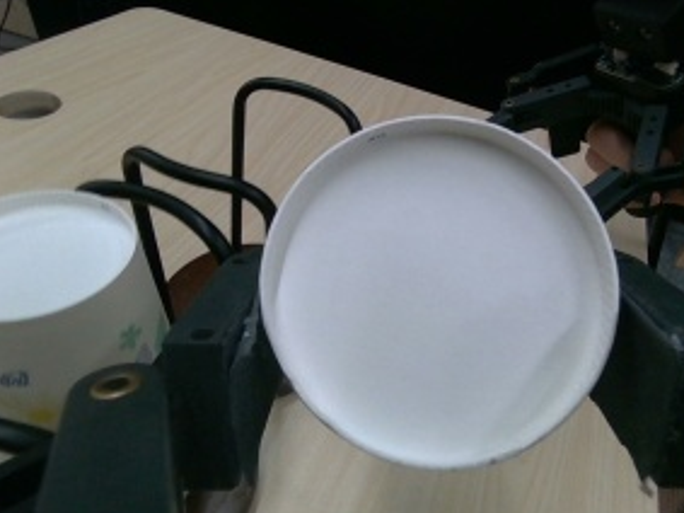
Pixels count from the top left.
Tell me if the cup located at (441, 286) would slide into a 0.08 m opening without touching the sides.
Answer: Yes
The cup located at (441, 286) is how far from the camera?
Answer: About 8.1 cm from the camera.
